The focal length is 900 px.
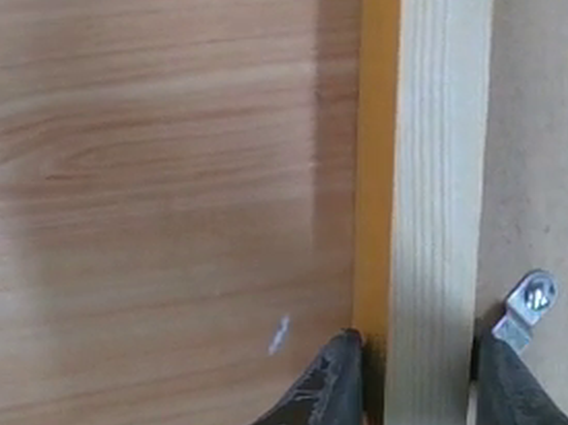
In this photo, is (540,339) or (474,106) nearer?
(474,106)

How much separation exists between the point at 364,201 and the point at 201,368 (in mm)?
39

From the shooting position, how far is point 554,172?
155 mm

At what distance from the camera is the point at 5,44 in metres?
0.14

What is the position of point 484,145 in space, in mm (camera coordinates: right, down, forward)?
(35, -12, 152)

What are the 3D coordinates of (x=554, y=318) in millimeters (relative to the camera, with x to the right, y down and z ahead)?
(51, 20, 162)

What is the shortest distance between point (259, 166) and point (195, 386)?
0.04 metres

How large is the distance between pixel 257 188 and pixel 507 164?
0.04 metres

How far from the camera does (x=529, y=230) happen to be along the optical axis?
0.16 metres

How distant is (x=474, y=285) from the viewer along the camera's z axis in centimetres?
15.0

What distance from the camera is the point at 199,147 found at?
143 millimetres

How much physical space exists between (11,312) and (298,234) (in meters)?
0.05

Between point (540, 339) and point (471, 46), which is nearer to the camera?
point (471, 46)

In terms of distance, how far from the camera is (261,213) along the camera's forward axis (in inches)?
5.82

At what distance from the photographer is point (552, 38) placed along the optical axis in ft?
0.49

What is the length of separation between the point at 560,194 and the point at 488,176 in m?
0.01

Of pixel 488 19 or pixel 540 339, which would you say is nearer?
pixel 488 19

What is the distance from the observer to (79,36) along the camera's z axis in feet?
0.45

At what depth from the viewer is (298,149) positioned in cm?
14.7

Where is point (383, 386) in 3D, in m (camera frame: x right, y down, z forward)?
(0.017, 0.030, 0.150)
